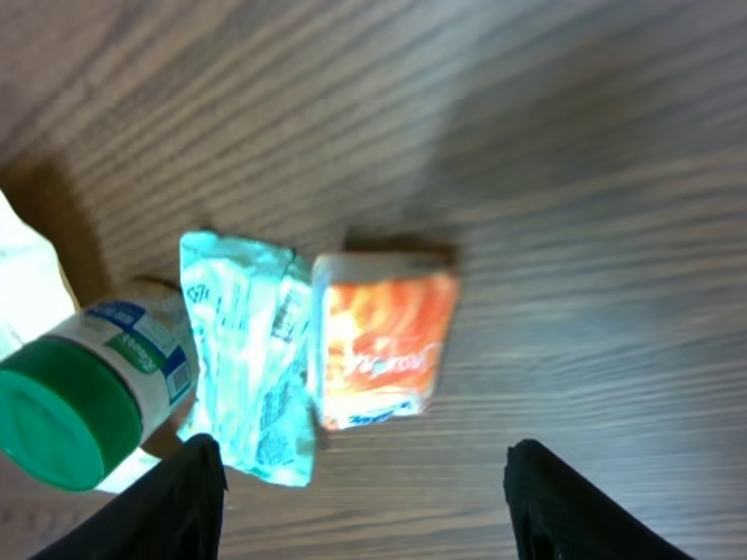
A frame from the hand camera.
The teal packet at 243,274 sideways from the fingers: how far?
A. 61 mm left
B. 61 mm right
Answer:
A
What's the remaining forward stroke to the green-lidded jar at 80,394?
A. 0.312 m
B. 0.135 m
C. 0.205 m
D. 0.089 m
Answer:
D
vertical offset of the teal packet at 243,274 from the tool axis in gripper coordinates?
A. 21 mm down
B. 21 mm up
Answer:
A
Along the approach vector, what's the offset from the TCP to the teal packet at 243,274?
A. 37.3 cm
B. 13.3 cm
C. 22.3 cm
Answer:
B
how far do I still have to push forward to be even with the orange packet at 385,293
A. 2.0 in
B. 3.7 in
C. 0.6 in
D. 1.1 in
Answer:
B
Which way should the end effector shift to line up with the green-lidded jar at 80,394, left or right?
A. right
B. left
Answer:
B
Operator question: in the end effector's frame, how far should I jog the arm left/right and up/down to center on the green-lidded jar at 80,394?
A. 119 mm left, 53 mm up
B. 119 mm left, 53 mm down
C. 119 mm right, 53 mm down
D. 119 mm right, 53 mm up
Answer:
B
